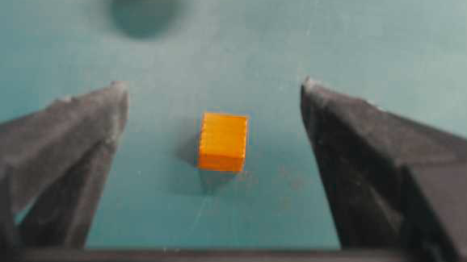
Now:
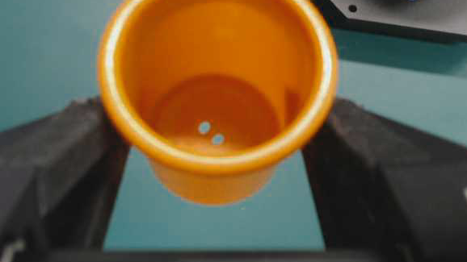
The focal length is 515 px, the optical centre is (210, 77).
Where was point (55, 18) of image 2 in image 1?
out of view
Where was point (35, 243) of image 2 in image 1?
on the gripper
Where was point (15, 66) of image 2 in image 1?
out of view
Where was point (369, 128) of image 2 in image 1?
on the gripper
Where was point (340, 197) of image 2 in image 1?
on the gripper
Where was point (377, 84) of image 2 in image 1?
out of view
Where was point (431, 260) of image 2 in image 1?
on the gripper
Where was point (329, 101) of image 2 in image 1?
moved
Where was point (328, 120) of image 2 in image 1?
on the gripper
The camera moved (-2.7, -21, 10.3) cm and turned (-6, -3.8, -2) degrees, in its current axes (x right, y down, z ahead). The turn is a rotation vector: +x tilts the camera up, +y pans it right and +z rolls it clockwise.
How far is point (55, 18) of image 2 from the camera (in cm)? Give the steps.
Match in image 1: out of view, so can't triangulate
Depth by eye ≈ 31.4 cm
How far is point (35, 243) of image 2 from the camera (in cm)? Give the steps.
Match in image 1: it moves with the camera, so can't triangulate
Depth by eye ≈ 9.2 cm
